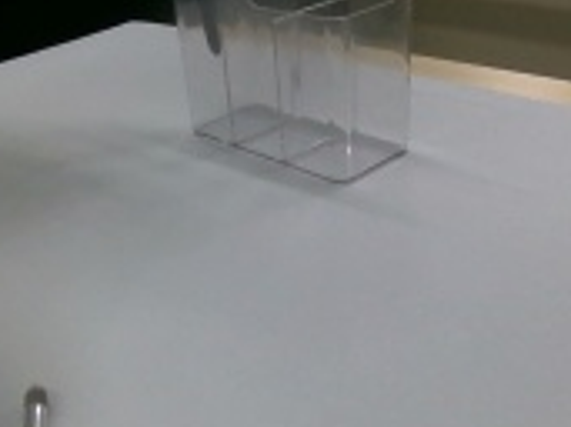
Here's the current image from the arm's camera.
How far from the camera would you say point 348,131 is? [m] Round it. 0.37 meters from the camera.
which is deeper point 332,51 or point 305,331 Point 332,51, I'd say.
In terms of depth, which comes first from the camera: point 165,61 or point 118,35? I'd say point 165,61.
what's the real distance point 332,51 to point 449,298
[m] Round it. I get 0.13 meters.
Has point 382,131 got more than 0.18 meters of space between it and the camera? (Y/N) Y.
